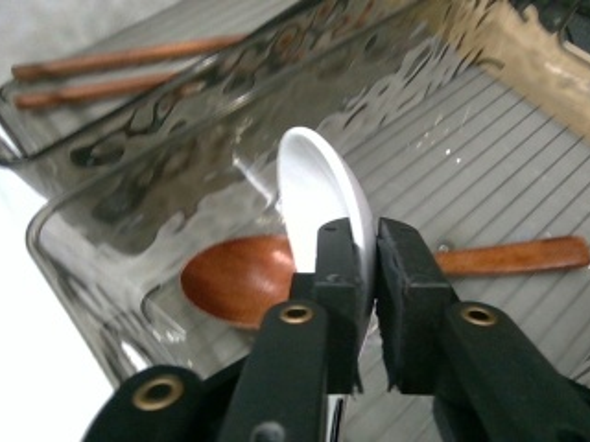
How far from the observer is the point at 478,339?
5.9cm

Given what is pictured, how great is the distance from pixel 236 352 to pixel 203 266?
3.9cm

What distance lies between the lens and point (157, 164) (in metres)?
0.14

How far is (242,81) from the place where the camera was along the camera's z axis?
0.546 ft

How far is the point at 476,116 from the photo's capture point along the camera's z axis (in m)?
0.23

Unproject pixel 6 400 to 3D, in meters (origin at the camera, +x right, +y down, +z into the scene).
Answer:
(-0.118, 0.074, 0.172)

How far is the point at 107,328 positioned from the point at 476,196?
17.6cm

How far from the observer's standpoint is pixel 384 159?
0.22 meters

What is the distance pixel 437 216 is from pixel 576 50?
12.1 cm

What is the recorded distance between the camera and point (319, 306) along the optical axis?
70 mm

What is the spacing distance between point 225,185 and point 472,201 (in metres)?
0.12

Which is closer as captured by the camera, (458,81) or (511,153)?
(511,153)

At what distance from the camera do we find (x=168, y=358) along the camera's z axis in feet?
0.55

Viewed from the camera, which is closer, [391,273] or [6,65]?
[391,273]

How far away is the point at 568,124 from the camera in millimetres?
221

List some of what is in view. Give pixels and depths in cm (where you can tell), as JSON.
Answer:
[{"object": "wooden spoon", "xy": [238, 277], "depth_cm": 17.1}, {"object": "glossy white spoon", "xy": [321, 188]}]

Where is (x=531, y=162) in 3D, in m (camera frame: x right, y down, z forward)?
(0.130, -0.032, 0.211)

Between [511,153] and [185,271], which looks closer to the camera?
[185,271]
